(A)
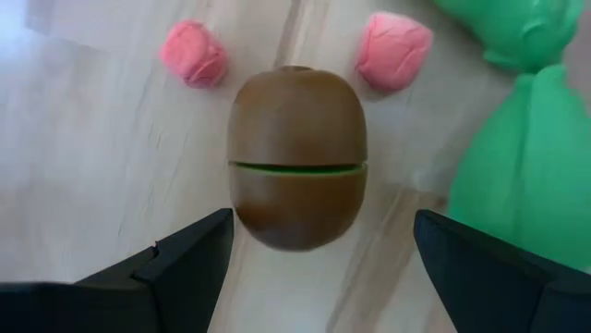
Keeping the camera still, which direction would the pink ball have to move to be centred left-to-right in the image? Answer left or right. left
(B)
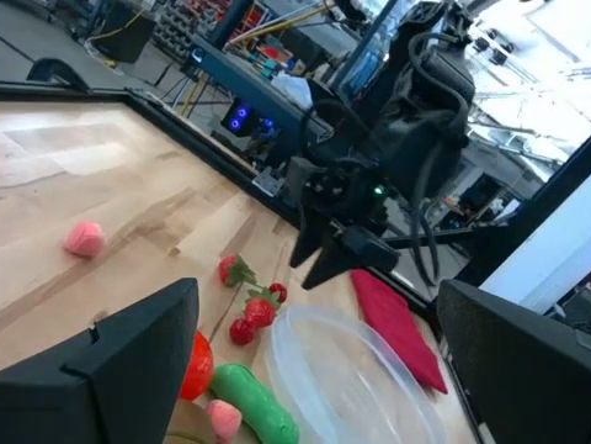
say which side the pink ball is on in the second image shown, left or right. left
